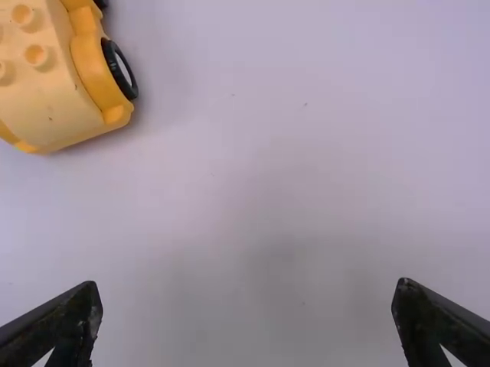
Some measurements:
Operator: alignment move for the small yellow studded plastic block?
Robot: left by 2.8in; up by 2.1in
Operator: Distance the end effector must still advance to come level with the small yellow studded plastic block?
Robot: 1.9in
